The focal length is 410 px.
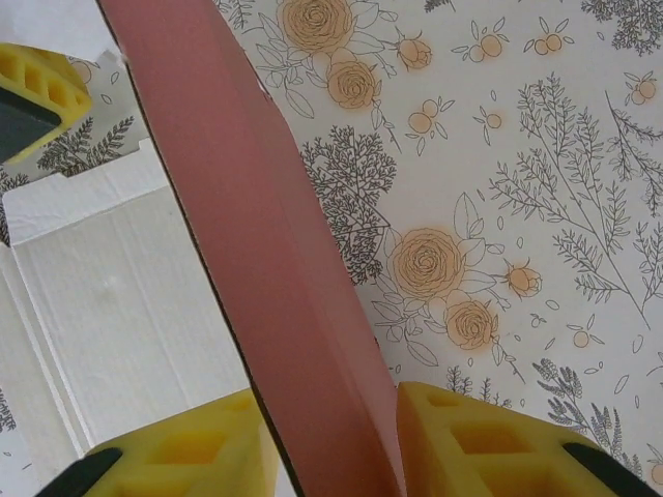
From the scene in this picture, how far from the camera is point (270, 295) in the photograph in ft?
0.22

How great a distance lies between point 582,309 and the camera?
0.744ft

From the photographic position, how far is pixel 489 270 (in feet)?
0.73

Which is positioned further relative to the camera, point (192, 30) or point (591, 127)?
point (591, 127)

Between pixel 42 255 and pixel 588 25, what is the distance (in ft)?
1.07

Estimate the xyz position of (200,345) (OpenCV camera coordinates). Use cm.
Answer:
(-7.1, 5.1, 21.2)

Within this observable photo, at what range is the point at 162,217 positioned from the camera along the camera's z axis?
0.697ft

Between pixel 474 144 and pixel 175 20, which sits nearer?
pixel 175 20

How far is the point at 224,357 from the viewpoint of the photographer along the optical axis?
213 millimetres

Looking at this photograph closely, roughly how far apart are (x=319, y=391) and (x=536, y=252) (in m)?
0.20

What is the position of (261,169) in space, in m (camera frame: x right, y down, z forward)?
(-0.012, -0.013, 0.068)

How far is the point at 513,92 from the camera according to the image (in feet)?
0.74

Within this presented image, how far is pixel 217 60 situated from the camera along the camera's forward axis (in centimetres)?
6.8

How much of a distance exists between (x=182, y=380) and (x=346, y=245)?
112 mm

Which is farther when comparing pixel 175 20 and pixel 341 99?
pixel 341 99

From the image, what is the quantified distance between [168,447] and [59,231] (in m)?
0.19

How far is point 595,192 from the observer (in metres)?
0.23

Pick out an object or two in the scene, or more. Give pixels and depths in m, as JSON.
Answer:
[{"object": "cardboard box", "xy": [114, 300], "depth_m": 0.210}]
